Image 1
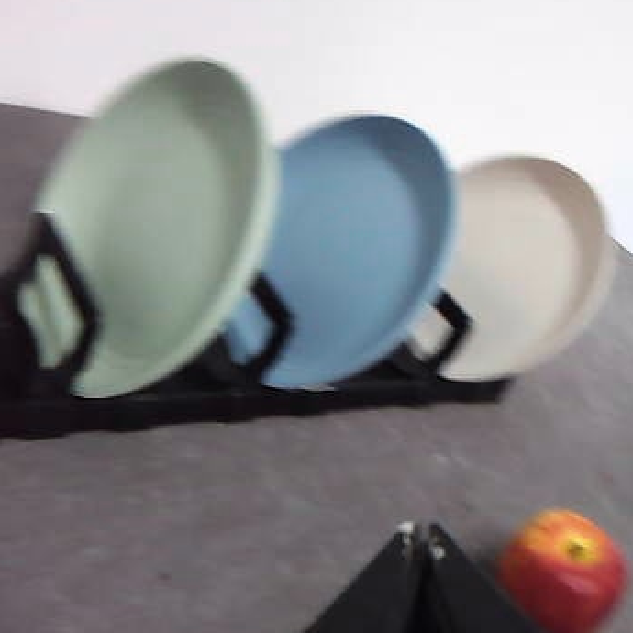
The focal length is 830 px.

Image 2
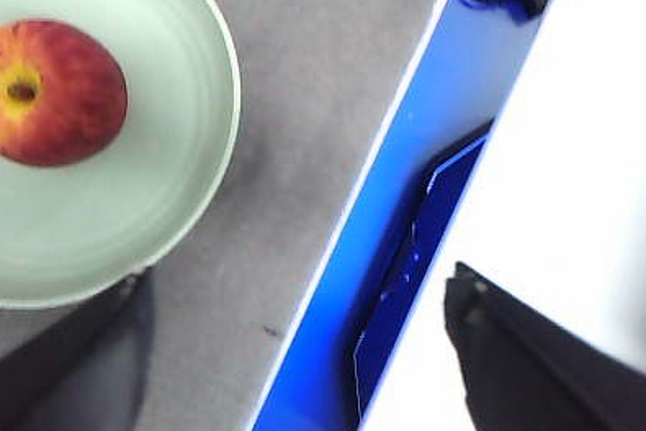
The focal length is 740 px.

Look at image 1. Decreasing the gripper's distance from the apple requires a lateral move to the right.
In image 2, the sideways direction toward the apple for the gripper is left.
